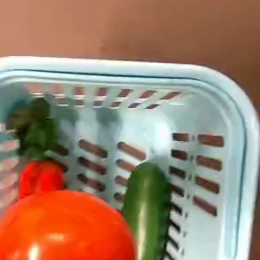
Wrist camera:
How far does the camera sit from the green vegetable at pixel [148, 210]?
That's 33.1 centimetres.
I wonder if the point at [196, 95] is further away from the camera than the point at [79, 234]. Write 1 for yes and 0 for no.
1
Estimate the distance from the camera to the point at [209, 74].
Roughly 22.0 centimetres from the viewpoint.
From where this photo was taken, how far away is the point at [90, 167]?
The point at [90, 167] sits about 36.3 centimetres away.
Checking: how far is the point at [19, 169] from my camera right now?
Looks like 33.8 centimetres.
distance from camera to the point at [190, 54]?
Approximately 37.8 centimetres.
